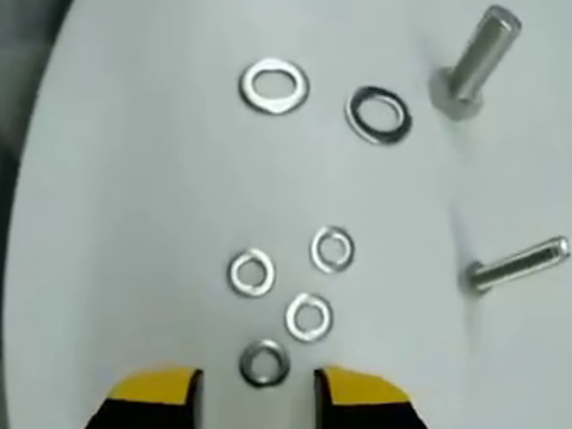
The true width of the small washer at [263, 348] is 1.9 cm.
